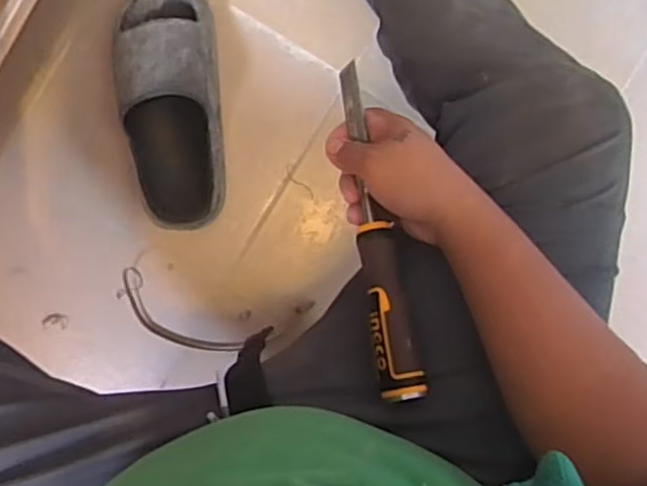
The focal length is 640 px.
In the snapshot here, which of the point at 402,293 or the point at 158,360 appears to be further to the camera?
the point at 158,360

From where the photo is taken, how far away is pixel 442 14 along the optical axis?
1.844 ft

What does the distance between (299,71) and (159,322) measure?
0.351m

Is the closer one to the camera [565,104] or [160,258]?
[565,104]

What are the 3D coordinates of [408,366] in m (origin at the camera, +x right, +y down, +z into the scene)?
(0.061, 0.088, 0.460)

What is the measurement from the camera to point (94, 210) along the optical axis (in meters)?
0.812

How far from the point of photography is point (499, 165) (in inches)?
19.05

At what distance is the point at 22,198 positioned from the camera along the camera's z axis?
2.671 feet

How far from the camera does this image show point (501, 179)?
1.578ft

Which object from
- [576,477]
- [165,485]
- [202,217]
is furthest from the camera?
[202,217]

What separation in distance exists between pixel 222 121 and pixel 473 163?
1.263ft

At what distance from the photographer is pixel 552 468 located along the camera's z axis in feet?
0.901

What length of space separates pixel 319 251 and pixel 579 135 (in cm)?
39.2

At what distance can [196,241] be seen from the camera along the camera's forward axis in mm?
809

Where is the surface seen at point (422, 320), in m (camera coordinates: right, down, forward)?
(0.073, 0.057, 0.475)

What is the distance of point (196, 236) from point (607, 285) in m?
0.500

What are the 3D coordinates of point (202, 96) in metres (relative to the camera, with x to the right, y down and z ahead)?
(-0.134, -0.165, 0.730)

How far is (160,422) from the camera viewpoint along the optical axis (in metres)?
0.481

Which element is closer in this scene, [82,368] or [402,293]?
[402,293]

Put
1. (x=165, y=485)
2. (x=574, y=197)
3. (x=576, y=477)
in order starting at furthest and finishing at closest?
(x=574, y=197) > (x=165, y=485) > (x=576, y=477)

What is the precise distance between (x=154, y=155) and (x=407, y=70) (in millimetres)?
312

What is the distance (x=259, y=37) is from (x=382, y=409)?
49.8 centimetres

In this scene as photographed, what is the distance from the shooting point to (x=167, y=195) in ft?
2.468
